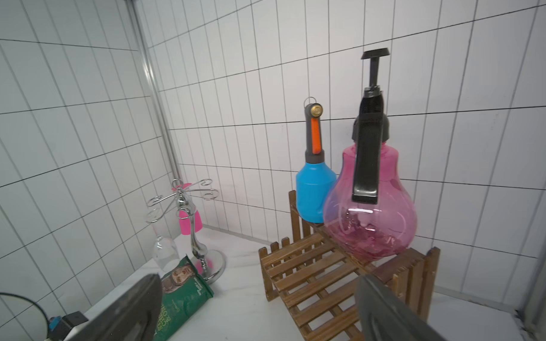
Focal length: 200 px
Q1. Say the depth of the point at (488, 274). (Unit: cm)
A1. Approximately 56.2 centimetres.

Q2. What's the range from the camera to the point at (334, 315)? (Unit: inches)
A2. 16.0 inches, roughly.

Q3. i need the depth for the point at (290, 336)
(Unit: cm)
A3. 51.3 centimetres, roughly.

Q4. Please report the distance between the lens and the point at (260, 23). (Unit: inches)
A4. Close to 22.6 inches.

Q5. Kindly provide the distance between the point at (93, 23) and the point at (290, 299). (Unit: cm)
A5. About 101.0 centimetres apart.

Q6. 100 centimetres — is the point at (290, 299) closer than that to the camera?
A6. yes

